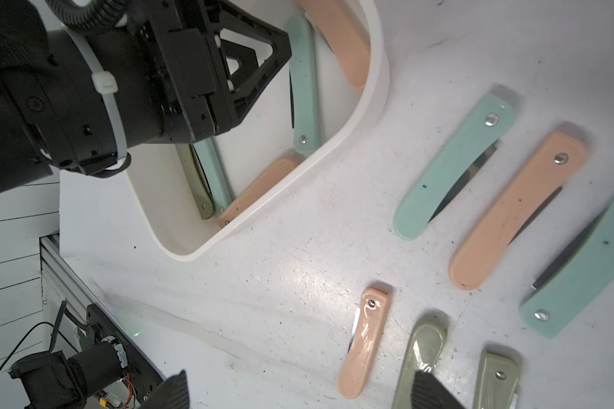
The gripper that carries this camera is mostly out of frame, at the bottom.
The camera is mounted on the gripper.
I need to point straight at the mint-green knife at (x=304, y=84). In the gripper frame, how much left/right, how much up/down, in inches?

You'd move 0.1 in to the right and 3.0 in up.

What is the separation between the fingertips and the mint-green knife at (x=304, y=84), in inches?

I'd put it at 8.2 in.

